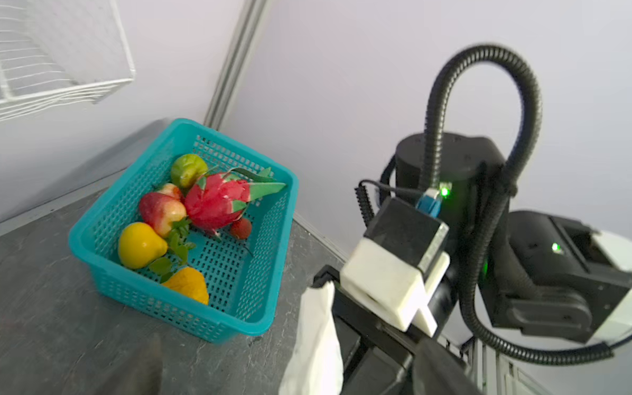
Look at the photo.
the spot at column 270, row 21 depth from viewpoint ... 71.7 centimetres
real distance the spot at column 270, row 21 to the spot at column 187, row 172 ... 34.9 centimetres
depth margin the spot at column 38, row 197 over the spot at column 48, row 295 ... 7.6 centimetres
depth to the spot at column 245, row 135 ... 84.2 centimetres
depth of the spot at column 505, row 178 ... 23.7 centimetres
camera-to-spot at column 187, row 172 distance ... 61.4 centimetres
